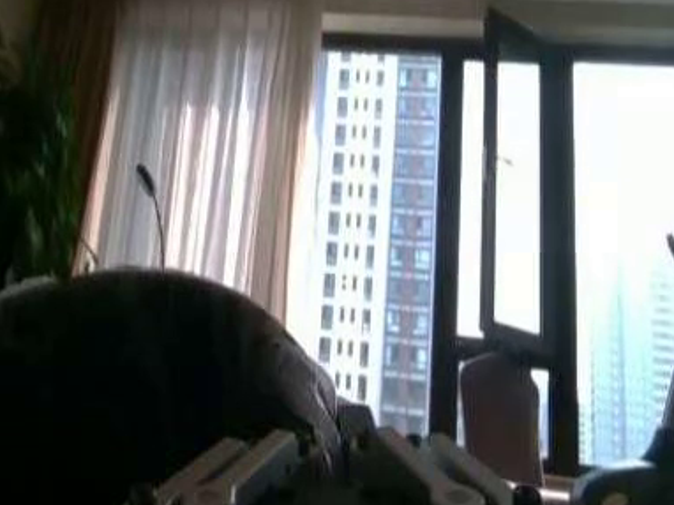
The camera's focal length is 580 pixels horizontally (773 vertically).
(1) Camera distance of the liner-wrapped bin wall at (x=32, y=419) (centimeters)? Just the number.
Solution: 20.7
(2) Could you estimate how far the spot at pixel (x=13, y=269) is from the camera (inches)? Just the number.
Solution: 87.1
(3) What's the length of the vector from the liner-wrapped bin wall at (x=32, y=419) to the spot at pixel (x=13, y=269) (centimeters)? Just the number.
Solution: 234.2
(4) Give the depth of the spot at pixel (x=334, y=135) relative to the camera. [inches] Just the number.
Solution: 128.6
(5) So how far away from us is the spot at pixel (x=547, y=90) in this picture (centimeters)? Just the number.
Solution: 330.1
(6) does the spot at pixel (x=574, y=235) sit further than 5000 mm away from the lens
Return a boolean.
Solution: false
